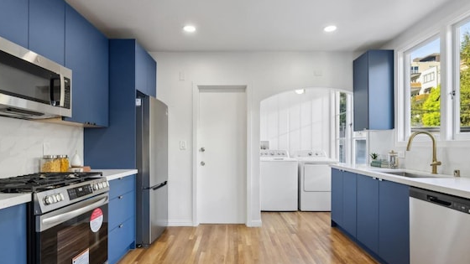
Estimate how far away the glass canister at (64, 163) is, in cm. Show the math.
Opposite edges: (63, 155), (65, 172)
True size ≈ 15.5 cm
Size in the image = sqrt((65 - 63)^2 + (172 - 155)^2) = 17 px
Focal length ≈ 260 px
Depth = focal length * true size / size in the image = 260 * 15.5 / 17 = 237.1 cm
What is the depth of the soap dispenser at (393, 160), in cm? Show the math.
Opposite edges: (393, 150), (393, 168)
True size ≈ 21.8 cm
Size in the image = 168 - 150 = 18 px
Depth = focal length * true size / size in the image = 260 * 21.8 / 18 = 314.9 cm
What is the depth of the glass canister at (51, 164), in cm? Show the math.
Opposite edges: (40, 163), (60, 163)
True size ≈ 17.5 cm
Size in the image = 60 - 40 = 20 px
Depth = focal length * true size / size in the image = 260 * 17.5 / 20 = 227.5 cm
